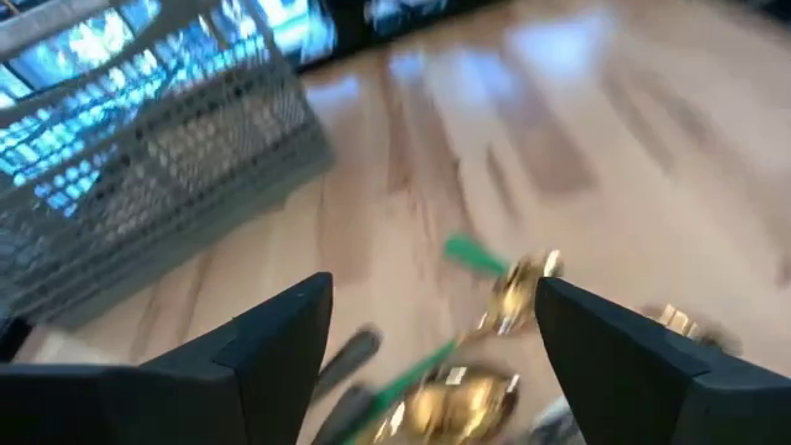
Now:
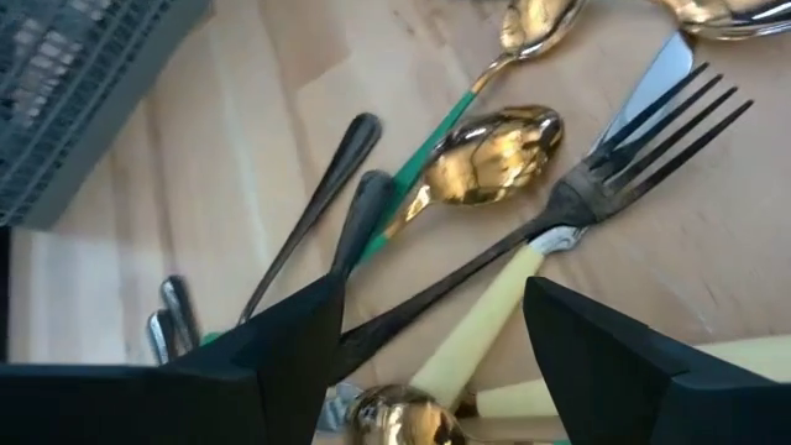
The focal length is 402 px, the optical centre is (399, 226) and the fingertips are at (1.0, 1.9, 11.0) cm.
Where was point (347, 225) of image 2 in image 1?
[330, 421]
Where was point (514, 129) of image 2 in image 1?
[484, 386]
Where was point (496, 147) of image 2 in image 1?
[464, 398]
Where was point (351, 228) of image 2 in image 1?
[332, 425]
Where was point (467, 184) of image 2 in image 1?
[435, 424]
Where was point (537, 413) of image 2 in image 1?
out of view
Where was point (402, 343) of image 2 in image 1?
out of view
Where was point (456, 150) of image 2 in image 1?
[433, 389]
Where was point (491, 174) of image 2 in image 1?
[457, 421]
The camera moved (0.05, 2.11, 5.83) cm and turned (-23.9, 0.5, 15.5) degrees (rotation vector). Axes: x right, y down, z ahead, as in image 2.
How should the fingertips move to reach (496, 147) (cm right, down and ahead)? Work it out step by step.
Same point in image 1: (464, 398)
Lens distortion: small
With the camera's turn undone = (464, 398) rotated by (23.9, -0.5, -15.5) degrees = (474, 202)
Shift in y = 202 - 147 = 55 px
Pixels from centre = 202 - 226 = -24 px
Depth = (focal length × move down - pixels from centre × move ahead) / shift = (402 × 2.11 - (-24) × 5.83) / 55 = (848.22 - (-139.92)) / 55 = 988.14 / 55 = 18.0 cm
Right of the camera = (x - centre x) × depth / focal length = (496 - 399) × 18.0 / 402 = 4.3 cm
Down from the camera = (y - centre y) × depth / focal length = (147 - 226) × 18.0 / 402 = -3.5 cm
From the fingertips = (right, down, depth) - fingertips = (4.3, -3.5, 18.0) - (1.0, 1.9, 11.0) = (3.3, -5.4, 7.0) cm
Between the fingers? no
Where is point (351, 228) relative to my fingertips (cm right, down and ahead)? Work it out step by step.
Same point in image 1: (332, 425)
Lens distortion: small, but the point shifts too little to triangulate reliably
Estimated depth ≈ 19.5 cm
Right of the camera = (x - centre x) × depth / focal length = (351 - 399) × 19.5 / 402 = -2.3 cm
Down from the camera = (y - centre y) × depth / focal length = (228 - 226) × 19.5 / 402 = 0.1 cm
From the fingertips = (right, down, depth) - fingertips = (-2.3, 0.1, 19.5) - (1.0, 1.9, 11.0) = (-3.3, -1.8, 8.5) cm
Between the fingers? no
